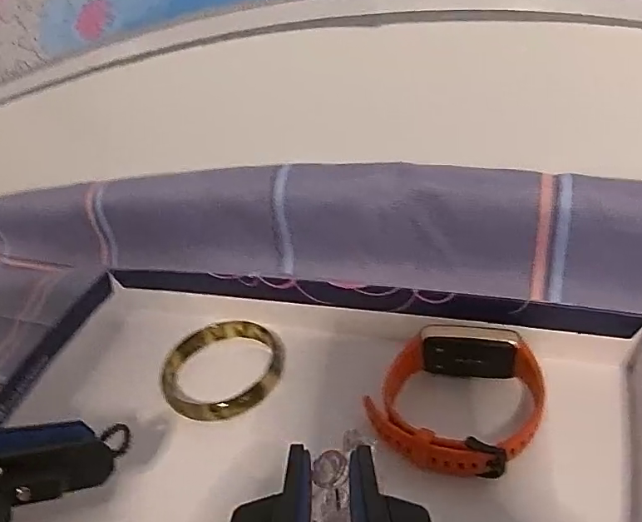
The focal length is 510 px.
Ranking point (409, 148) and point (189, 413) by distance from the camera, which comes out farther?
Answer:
point (409, 148)
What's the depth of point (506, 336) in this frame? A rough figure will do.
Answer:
about 20 cm
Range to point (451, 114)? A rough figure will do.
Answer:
about 28 cm
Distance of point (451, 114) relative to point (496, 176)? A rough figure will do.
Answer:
about 4 cm
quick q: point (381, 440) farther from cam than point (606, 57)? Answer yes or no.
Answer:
no
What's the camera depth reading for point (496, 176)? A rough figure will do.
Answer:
about 28 cm
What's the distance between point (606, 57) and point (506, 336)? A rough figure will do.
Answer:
about 16 cm
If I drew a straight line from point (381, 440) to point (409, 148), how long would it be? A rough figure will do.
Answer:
about 18 cm
